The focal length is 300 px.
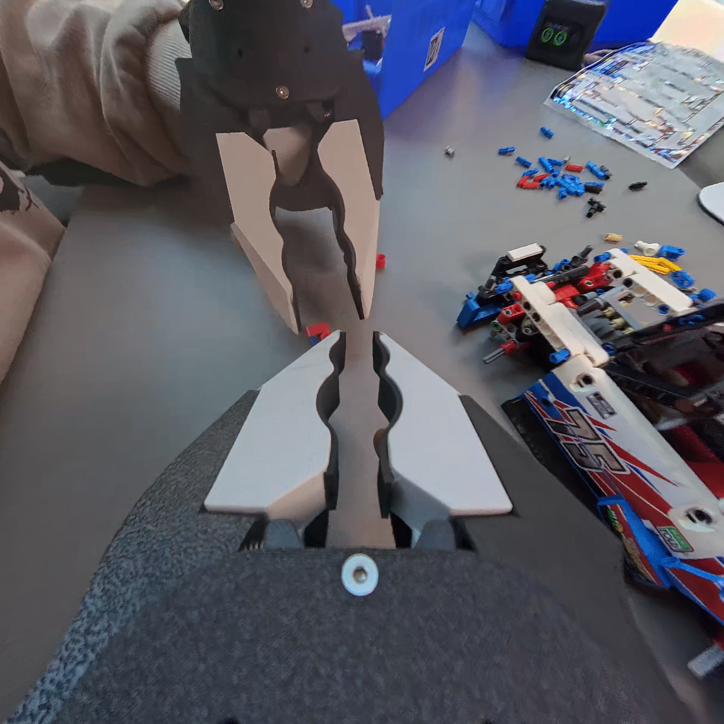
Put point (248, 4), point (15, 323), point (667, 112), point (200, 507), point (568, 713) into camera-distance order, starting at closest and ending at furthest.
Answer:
point (568, 713) < point (200, 507) < point (248, 4) < point (15, 323) < point (667, 112)

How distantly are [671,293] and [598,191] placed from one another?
6.85 inches

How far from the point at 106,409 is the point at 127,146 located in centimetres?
20.1

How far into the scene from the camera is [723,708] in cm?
12.6

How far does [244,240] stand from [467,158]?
27.2cm

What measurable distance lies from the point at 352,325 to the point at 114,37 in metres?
0.232

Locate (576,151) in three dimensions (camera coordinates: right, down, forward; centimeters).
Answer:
(22.7, -22.3, 32.2)

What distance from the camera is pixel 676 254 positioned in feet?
0.801

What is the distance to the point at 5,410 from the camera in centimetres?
17.6

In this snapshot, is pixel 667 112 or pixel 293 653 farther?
pixel 667 112

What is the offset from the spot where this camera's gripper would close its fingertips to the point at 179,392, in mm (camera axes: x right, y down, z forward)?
(-111, 33, 32)

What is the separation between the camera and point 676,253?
24.2 centimetres

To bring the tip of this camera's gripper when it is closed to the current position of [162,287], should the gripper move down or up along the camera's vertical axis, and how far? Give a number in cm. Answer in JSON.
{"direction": "up", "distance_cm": 4.0}

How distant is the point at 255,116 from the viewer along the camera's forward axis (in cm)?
14.8

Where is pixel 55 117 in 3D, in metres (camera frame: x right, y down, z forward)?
(-0.227, -0.181, 0.225)

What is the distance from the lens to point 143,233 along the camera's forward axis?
0.247 metres

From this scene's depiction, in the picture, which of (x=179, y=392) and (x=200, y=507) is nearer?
(x=200, y=507)

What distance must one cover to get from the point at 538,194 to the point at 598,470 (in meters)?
0.256

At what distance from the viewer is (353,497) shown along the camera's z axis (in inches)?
6.31

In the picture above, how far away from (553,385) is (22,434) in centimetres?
29.1

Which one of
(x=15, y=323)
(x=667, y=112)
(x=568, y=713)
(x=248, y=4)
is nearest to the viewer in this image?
(x=568, y=713)

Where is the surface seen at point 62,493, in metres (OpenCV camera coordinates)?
(-0.155, 0.068, 0.157)

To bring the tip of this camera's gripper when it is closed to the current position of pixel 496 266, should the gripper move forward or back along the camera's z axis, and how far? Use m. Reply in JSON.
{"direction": "forward", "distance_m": 0.066}

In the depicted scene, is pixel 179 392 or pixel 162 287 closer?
pixel 179 392

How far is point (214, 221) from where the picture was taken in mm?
256

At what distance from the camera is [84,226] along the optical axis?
9.76 inches

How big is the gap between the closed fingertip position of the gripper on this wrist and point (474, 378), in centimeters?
8.7
